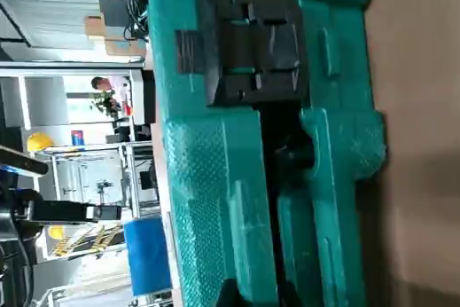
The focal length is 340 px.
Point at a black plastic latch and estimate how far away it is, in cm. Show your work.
Pixel: (255, 63)
Endpoints: (203, 50), (303, 43)
Span in pixels = sqrt((303 - 203)^2 + (50 - 43)^2) = 100 px
True span ≈ 4.1 cm
Depth = focal length * true span / span in pixels = 340 * 4.1 / 100 = 13.9 cm
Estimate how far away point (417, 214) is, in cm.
15.5
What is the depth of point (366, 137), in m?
0.156
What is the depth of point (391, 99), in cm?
16.3
